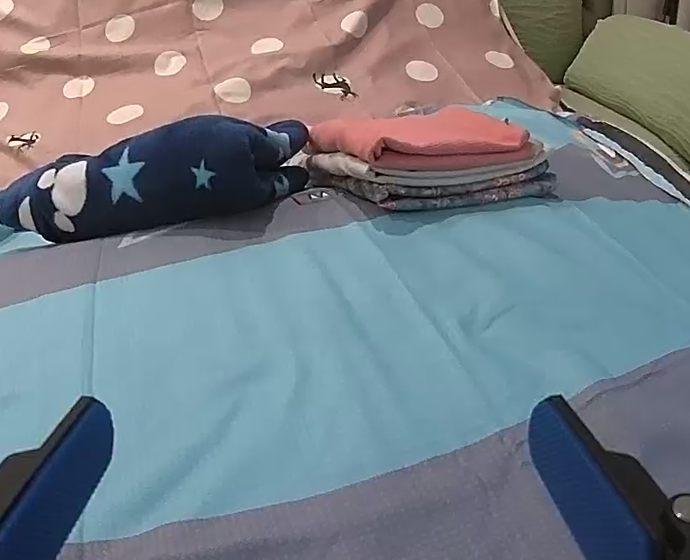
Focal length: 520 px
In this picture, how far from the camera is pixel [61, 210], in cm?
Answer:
51.3 centimetres
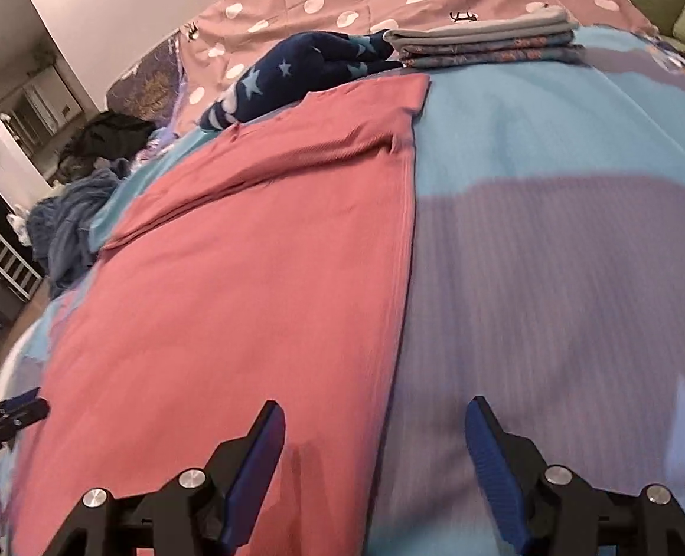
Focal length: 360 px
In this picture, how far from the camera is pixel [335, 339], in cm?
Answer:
15.1 centimetres
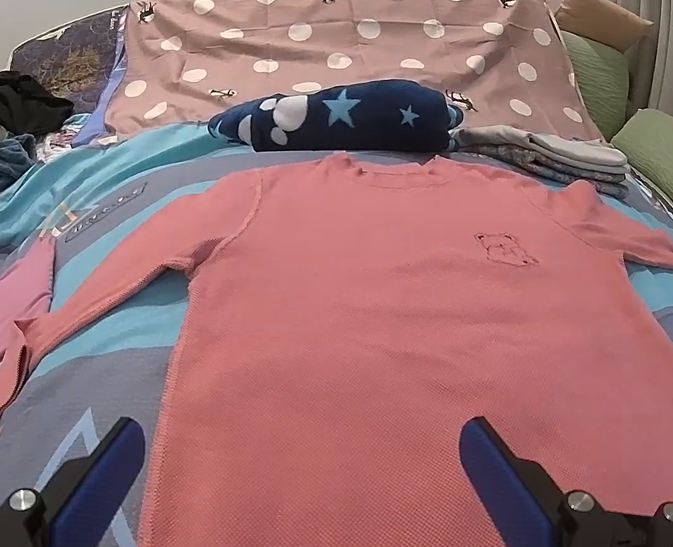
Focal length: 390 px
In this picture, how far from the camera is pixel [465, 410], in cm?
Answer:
19.5 centimetres
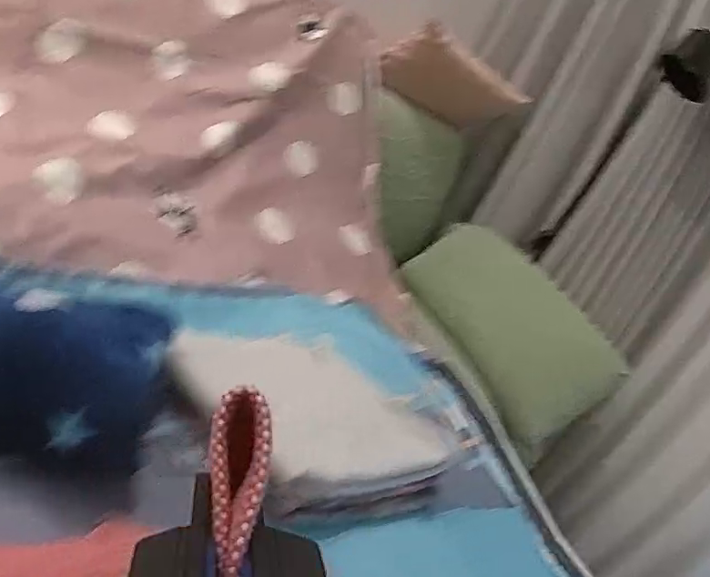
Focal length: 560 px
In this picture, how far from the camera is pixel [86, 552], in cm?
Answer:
27.8 centimetres
